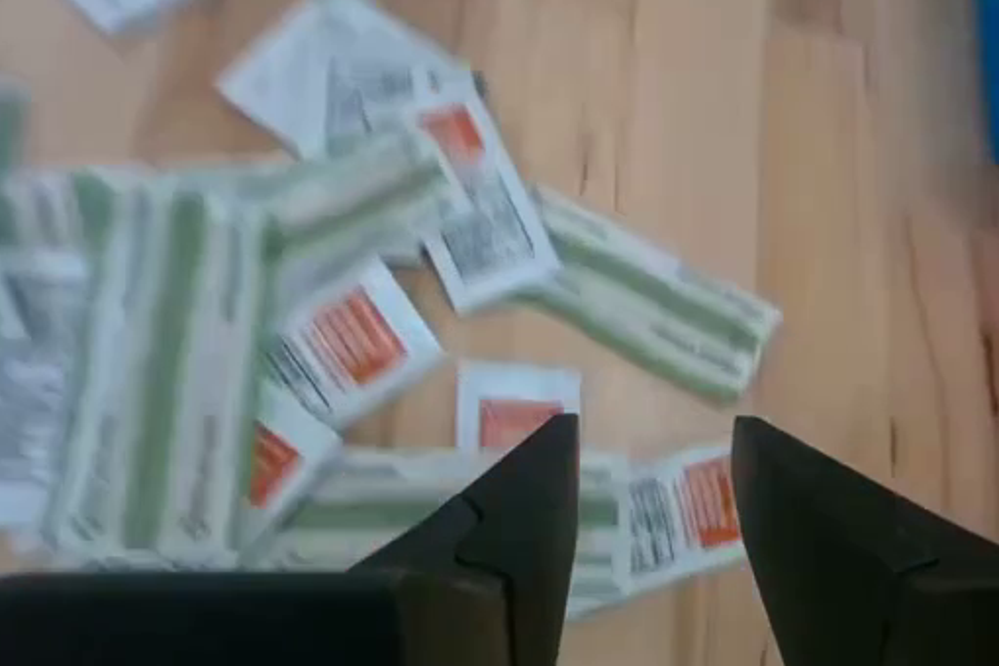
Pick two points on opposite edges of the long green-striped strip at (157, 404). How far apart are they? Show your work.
Actual size ≈ 8.7 cm
Edge pixels: (134, 548), (191, 194)
Size in the image = √((191 - 134)² + (548 - 194)²) = 359 px
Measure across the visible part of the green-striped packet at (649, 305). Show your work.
Actual size ≈ 6.4 cm
Edge pixels: (562, 260), (758, 362)
Size in the image = √((758 - 562)² + (362 - 260)²) = 221 px
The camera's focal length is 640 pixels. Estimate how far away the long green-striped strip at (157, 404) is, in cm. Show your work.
Depth = focal length · actual size / size in the image = 640 · 8.7 / 359 = 15.5 cm
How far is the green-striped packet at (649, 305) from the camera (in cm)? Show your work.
Depth = focal length · actual size / size in the image = 640 · 6.4 / 221 = 18.5 cm
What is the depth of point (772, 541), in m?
0.088
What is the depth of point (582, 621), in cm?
15.9
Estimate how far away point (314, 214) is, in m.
0.169
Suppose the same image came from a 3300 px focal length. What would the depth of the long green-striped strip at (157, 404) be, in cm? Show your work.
Depth = focal length · actual size / size in the image = 3300 · 8.7 / 359 = 80.0 cm
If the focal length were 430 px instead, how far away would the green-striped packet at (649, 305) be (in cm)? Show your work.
Depth = focal length · actual size / size in the image = 430 · 6.4 / 221 = 12.5 cm
